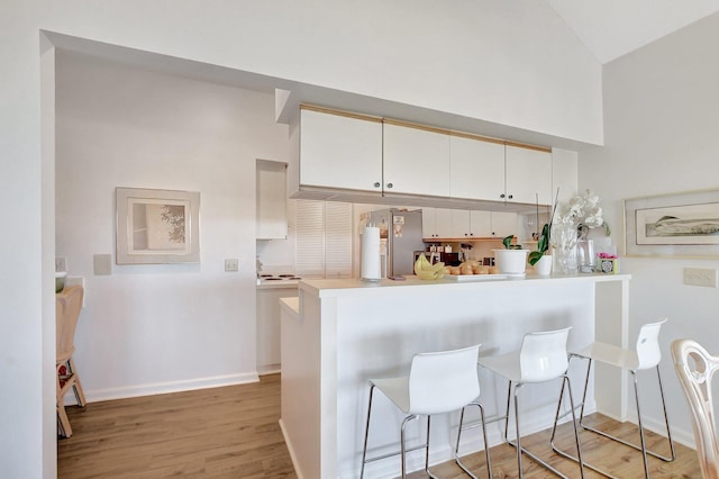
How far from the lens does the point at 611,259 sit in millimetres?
2615

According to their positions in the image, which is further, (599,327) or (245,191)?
(245,191)

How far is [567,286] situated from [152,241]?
11.2ft

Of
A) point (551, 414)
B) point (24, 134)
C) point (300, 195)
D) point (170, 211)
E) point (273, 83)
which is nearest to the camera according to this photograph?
point (24, 134)

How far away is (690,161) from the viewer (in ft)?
7.42

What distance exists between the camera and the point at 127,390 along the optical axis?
2.98 meters

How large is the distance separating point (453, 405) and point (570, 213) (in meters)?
2.00

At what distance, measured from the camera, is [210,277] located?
3.29 metres

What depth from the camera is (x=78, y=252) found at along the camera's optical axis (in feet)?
9.43

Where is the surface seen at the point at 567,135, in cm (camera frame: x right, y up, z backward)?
(153, 76, -258)

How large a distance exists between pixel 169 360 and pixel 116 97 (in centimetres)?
232

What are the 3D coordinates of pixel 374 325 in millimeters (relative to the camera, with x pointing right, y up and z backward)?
(83, -470, -1930)

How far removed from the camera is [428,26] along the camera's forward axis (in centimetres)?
209

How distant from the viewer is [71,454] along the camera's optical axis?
2.17m

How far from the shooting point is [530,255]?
97.4 inches

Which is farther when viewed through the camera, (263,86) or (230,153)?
(230,153)

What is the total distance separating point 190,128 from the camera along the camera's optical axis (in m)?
3.22

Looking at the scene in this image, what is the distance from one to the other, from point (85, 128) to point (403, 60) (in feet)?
8.75

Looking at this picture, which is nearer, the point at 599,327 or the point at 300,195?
the point at 300,195

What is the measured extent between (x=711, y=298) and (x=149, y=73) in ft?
14.8

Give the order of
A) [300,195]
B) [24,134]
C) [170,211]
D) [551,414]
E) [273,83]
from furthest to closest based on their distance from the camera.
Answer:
[170,211]
[551,414]
[300,195]
[273,83]
[24,134]

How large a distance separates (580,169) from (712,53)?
1016mm

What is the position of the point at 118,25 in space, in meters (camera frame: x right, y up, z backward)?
(-1.01, 0.89, -1.47)
